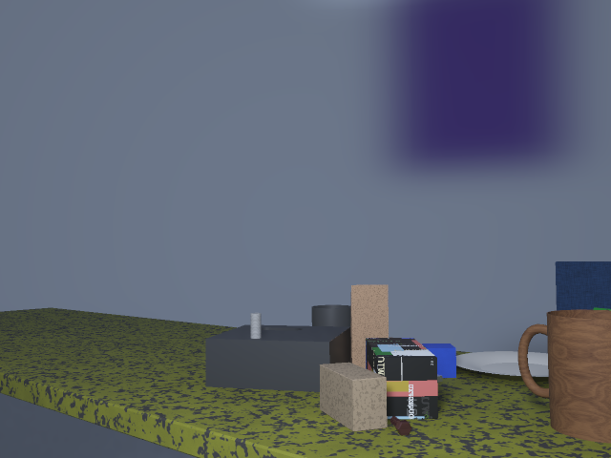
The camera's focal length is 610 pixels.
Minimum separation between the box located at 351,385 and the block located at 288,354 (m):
0.074
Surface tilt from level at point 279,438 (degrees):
0
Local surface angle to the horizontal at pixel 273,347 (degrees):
90
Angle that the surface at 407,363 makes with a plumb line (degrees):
1
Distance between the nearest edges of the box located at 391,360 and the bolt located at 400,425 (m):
0.025
